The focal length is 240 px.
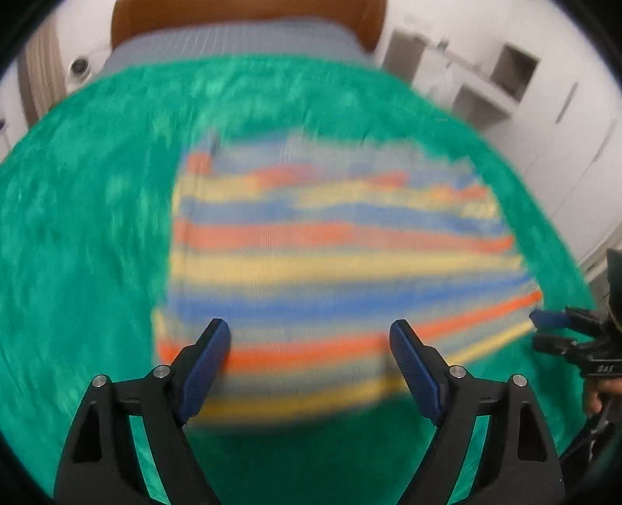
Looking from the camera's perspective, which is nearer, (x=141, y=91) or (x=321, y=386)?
(x=321, y=386)

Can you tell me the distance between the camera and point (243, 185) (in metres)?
0.206

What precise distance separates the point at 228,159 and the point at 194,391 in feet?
0.725

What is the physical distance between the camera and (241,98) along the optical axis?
1.097 feet

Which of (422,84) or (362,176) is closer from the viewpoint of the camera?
(362,176)

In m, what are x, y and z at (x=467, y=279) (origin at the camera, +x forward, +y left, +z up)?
(0.191, -0.151, -0.022)

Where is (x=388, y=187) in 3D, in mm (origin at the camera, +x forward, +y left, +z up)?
(244, -87, 76)

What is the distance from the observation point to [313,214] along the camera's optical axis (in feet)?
0.655

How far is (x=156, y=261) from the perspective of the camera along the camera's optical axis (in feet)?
0.492

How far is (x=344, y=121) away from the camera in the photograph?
0.331 m

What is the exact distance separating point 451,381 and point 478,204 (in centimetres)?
30.7

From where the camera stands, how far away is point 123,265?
0.466 ft

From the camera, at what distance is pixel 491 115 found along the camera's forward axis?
149.4cm

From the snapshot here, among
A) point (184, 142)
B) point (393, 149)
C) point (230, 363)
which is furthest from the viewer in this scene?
point (393, 149)

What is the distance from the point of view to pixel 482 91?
1.133 m

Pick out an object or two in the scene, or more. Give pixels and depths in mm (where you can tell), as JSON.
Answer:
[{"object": "green cloth", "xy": [78, 233]}, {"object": "small striped garment", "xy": [330, 256], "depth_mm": 177}, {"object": "brown headboard", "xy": [248, 15]}]

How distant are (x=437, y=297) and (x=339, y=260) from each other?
89 mm

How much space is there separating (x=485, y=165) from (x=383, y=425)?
515mm
